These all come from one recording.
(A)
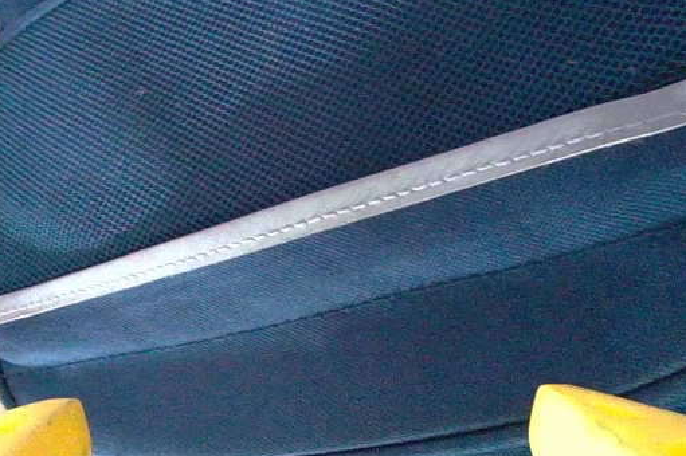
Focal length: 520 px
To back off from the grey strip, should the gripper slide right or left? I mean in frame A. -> left
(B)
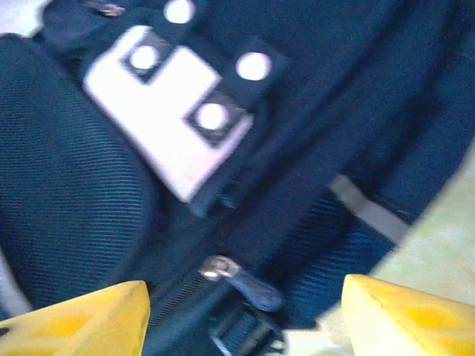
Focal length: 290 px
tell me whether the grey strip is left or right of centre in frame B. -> right
